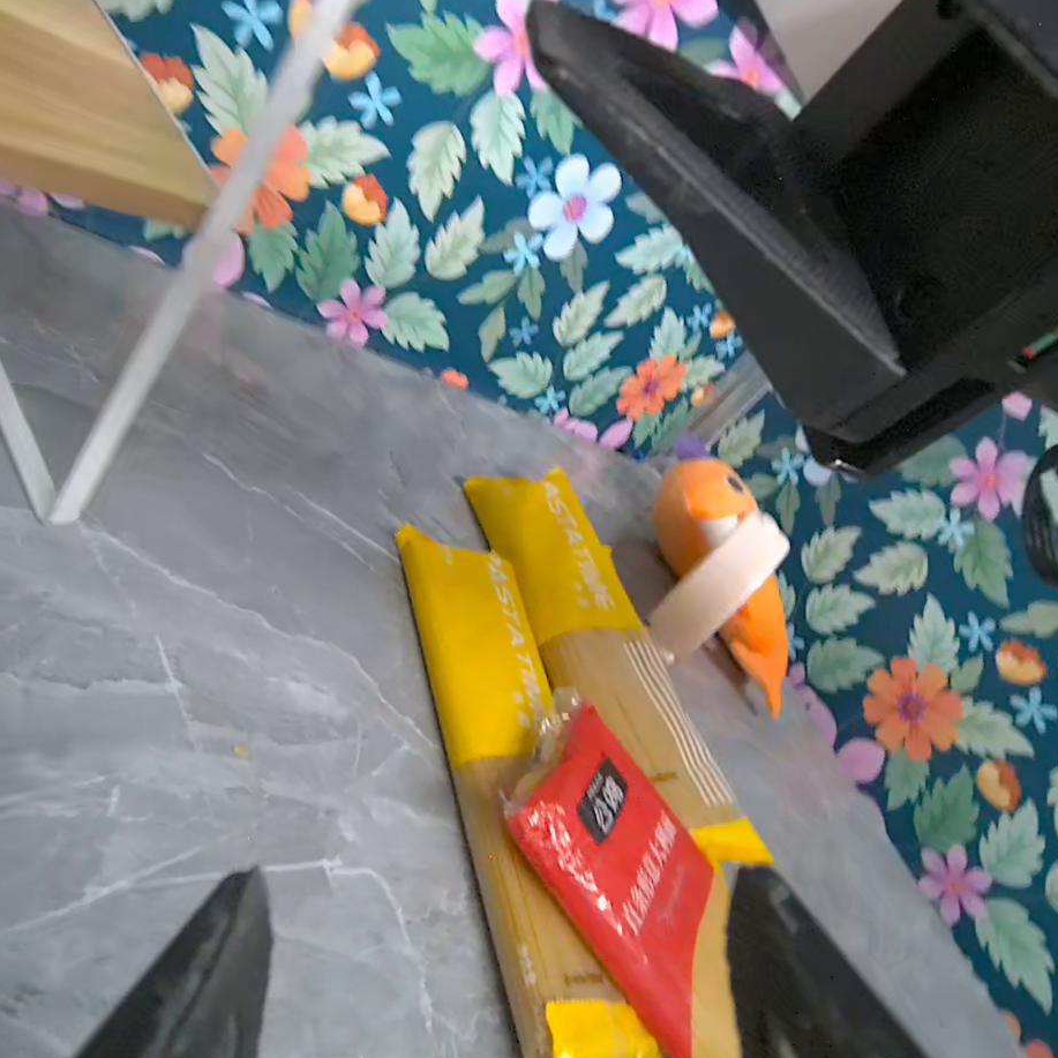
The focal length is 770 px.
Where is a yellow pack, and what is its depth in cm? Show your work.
Position in the image: (602, 658)
Edges: (506, 479), (708, 856)
Apparent size = √((708 - 506)² + (856 - 479)²) = 428 px
Actual size ≈ 27.3 cm
Distance from the camera = focal length × actual size / apparent size = 770 × 27.3 / 428 = 49.1 cm
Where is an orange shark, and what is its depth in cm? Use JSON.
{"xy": [703, 504], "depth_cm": 70.7}
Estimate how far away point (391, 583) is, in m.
0.466
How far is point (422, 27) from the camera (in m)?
0.531
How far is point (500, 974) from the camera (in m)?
0.338
